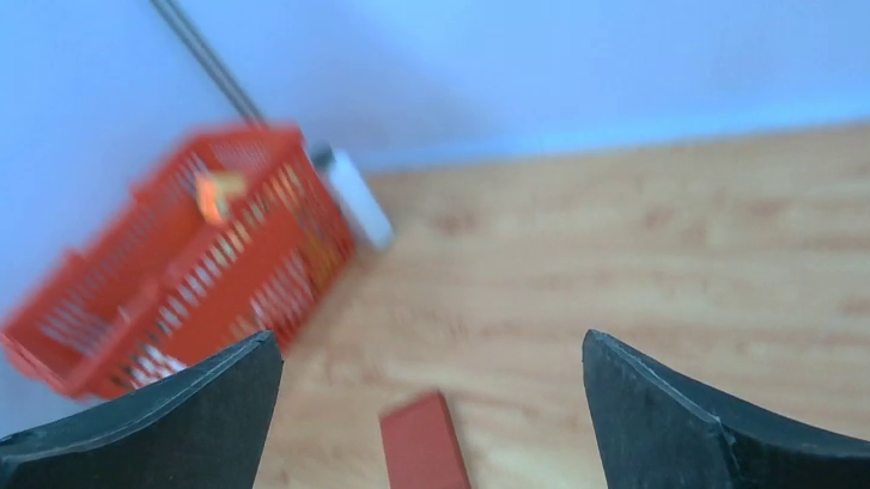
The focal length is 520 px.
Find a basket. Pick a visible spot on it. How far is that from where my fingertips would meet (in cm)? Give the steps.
Where the fingertips would meet: pixel (409, 346), depth ~ 14.9 cm
Basket: pixel (180, 281), depth ~ 62.6 cm
Forward = object depth - fingertip depth = 62.6 - 14.9 = 47.7 cm
Right of the fingertips ~ -30.0 cm
Down from the fingertips ~ -2.1 cm
Distance = sqrt(forward**2 + right**2 + down**2) = sqrt(47.7**2 + (-30.0)**2 + (-2.1)**2) = 56.4 cm
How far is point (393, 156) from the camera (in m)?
1.037
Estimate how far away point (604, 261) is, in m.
0.630
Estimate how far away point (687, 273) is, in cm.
57.3
